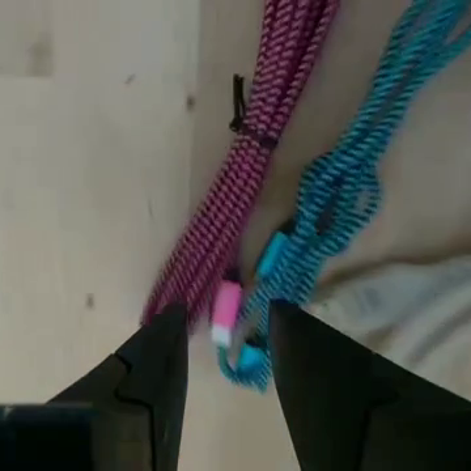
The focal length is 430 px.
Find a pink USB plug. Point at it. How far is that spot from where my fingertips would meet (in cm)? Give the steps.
Where the fingertips would meet: at (226, 313), depth ≈ 11.0 cm
Pink USB plug: at (225, 312), depth ≈ 15.9 cm
Forward = object depth − fingertip depth = 15.9 − 11.0 = 4.9 cm
Right of the fingertips ≈ 0.4 cm
Down from the fingertips ≈ 0.8 cm
Distance = √(forward² + right² + down²) = √(4.9² + 0.4² + 0.8²) = 5.0 cm
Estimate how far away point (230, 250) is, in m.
0.156
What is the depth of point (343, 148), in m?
0.137
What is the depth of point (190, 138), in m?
0.146
